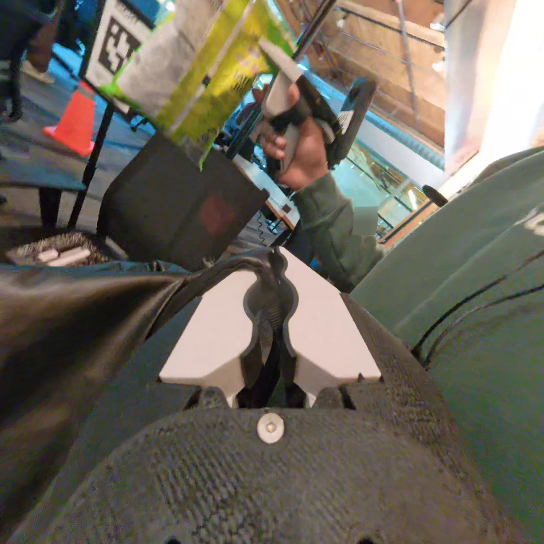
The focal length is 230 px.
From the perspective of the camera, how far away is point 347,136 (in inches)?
13.98

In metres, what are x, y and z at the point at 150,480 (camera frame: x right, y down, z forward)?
(-0.023, 0.039, 0.043)

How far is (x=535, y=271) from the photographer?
157 millimetres

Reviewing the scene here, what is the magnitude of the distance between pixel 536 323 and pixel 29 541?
22.9 centimetres

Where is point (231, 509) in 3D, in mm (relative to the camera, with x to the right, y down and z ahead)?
(-7, 41, 40)

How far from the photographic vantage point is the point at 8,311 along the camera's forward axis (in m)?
0.123

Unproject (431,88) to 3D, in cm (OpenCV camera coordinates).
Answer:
(264.7, -304.8, 379.8)

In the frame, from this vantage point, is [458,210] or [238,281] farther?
[458,210]

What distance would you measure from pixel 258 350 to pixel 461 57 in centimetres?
279.0

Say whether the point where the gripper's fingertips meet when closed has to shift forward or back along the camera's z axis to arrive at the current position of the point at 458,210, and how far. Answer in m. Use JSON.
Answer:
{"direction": "forward", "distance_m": 0.092}

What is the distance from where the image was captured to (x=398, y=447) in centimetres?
4.7

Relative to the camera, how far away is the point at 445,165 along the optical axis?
308.1 centimetres

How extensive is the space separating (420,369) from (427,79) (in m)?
5.592

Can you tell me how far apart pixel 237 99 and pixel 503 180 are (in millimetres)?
316

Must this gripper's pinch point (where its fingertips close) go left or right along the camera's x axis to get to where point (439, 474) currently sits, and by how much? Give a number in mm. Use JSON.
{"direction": "right", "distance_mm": 32}

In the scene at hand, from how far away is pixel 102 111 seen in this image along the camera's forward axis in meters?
2.881

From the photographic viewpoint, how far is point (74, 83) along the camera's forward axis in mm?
2887

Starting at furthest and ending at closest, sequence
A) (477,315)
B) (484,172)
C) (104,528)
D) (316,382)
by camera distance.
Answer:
1. (484,172)
2. (477,315)
3. (316,382)
4. (104,528)

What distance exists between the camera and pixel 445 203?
263.6 cm

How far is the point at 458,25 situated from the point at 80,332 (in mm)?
2575

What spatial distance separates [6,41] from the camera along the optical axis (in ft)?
3.119

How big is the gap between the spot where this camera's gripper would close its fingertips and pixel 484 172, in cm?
33.3

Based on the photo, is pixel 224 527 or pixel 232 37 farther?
pixel 232 37

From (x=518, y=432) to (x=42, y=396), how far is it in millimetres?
259

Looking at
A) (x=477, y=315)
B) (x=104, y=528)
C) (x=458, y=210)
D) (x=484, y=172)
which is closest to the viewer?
(x=104, y=528)

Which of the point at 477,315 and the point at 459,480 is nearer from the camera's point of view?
the point at 459,480

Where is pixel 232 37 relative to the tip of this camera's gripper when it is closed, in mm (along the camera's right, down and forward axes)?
(-45, -255, 109)
